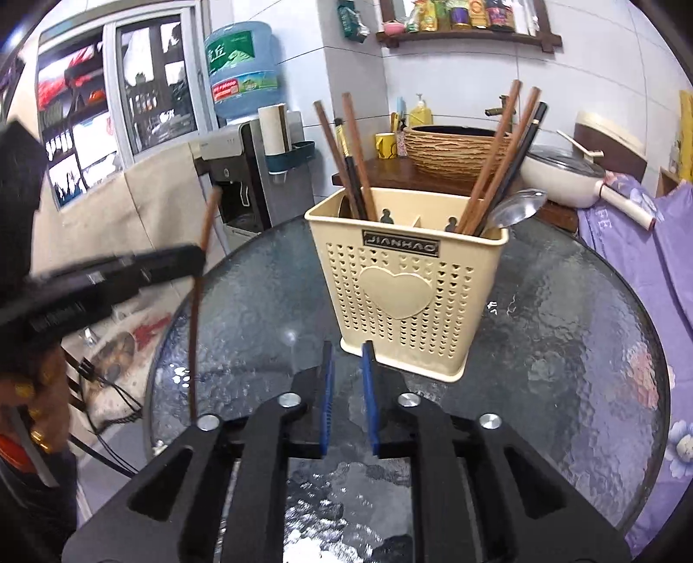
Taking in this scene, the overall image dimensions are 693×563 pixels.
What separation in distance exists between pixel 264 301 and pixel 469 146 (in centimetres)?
63.5

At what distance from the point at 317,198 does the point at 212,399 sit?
0.950 m

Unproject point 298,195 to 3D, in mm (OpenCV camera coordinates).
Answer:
(-188, -333, 1003)

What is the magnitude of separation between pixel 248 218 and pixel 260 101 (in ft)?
1.555

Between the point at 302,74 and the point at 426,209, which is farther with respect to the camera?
the point at 302,74

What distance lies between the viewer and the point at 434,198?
0.208m

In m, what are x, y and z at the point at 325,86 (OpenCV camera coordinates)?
(-0.073, -0.667, 0.742)

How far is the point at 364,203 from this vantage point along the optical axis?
233 millimetres

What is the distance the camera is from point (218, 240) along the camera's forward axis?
1111 mm

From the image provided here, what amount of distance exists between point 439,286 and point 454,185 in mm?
613

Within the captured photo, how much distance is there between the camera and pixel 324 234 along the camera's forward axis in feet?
0.649

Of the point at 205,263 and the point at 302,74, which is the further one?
the point at 302,74

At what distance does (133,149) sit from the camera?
69.2 cm

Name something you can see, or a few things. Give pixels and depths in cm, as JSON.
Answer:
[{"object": "metal spoon", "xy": [517, 208], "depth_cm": 14.8}]

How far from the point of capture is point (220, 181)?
922mm

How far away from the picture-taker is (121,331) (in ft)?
1.624

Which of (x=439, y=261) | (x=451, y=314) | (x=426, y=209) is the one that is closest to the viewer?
(x=439, y=261)

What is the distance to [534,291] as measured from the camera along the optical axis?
312 millimetres
